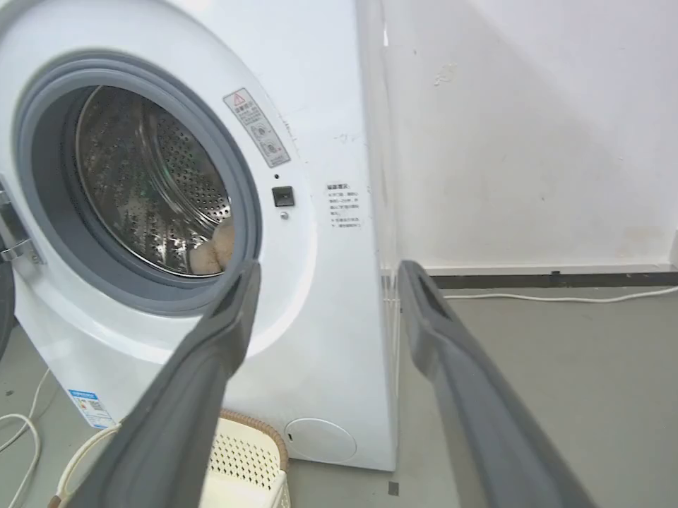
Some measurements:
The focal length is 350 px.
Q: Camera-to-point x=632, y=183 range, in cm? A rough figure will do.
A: Roughly 77 cm from the viewpoint.
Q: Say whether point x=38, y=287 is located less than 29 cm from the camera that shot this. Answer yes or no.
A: no
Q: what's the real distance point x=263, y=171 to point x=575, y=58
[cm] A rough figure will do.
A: That's roughly 70 cm.
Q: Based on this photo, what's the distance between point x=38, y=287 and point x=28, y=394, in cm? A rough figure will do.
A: approx 54 cm
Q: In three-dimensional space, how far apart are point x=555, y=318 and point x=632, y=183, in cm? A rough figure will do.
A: Best guess: 34 cm.
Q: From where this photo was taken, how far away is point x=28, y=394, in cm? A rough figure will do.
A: The camera is 81 cm from point x=28, y=394.
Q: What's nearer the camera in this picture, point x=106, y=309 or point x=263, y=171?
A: It's point x=263, y=171.
